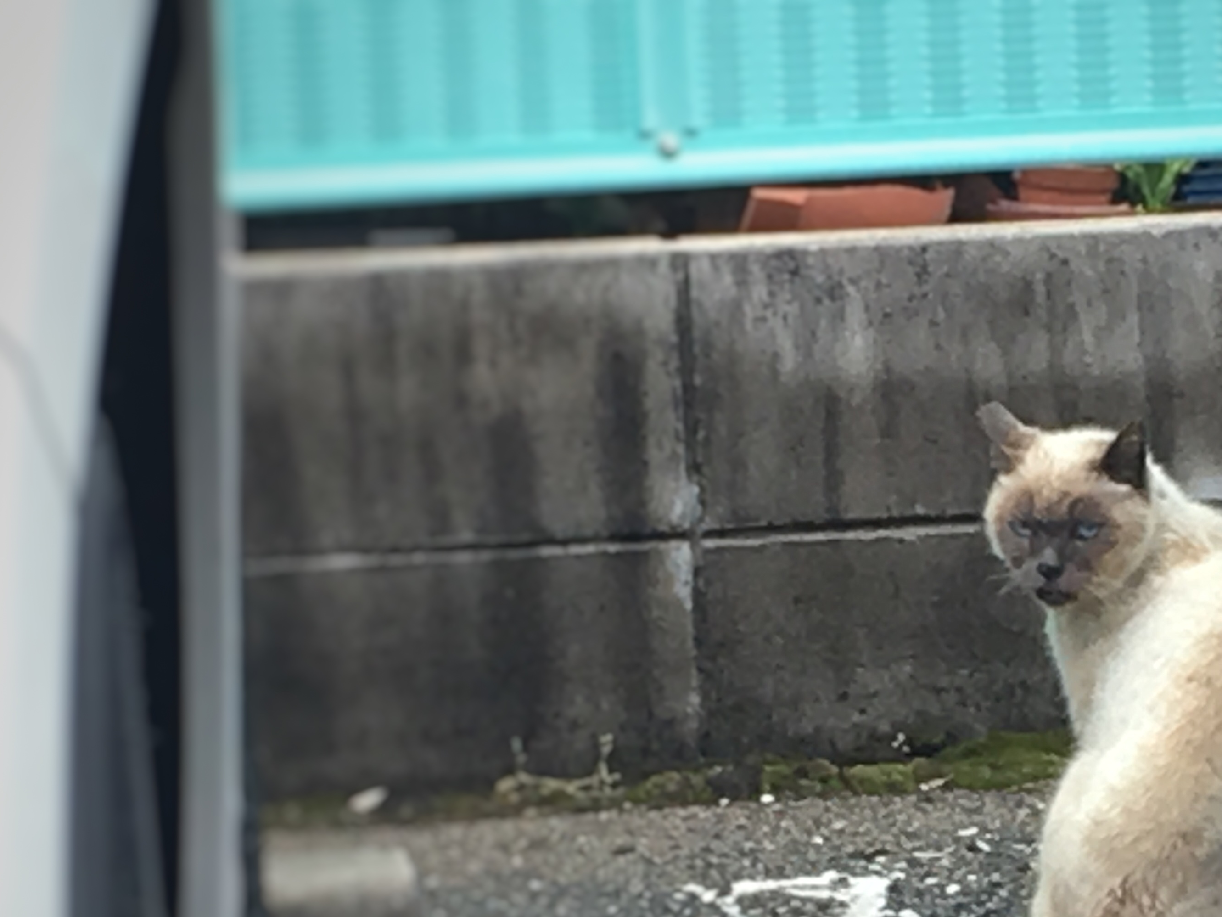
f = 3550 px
### Say the depth of the terracotta flower pot near [844, 208]. Answer in meters. A rough figure will do.
2.7

